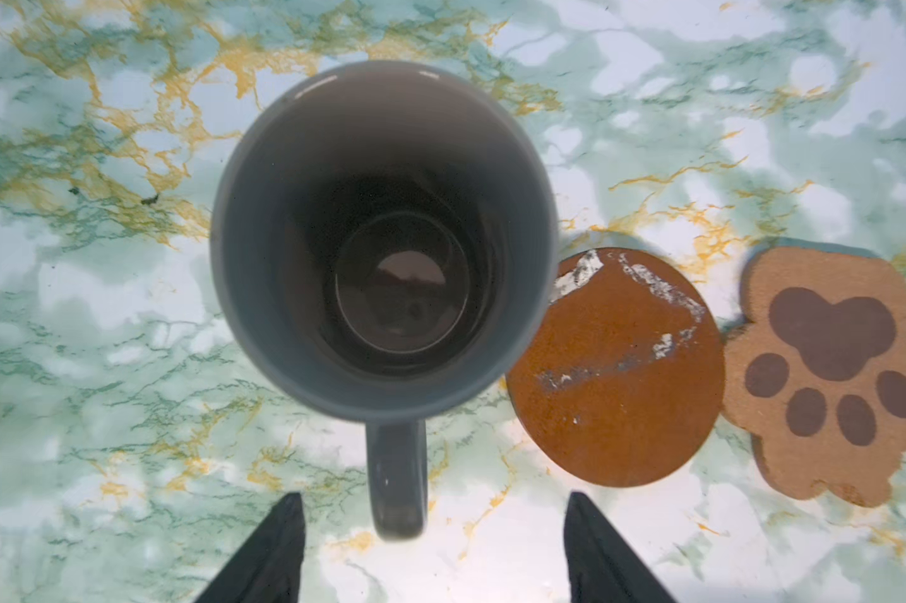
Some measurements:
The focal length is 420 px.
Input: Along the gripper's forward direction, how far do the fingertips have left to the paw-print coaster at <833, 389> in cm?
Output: 10.6
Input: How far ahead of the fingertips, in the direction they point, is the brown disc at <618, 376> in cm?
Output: 10.4
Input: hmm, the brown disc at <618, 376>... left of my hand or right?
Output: right
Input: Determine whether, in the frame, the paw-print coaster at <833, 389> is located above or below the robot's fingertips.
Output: above
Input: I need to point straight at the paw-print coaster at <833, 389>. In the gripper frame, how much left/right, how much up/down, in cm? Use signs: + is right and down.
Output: [20.8, 6.2]
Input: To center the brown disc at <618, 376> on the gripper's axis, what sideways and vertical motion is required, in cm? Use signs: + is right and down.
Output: [9.4, 5.0]
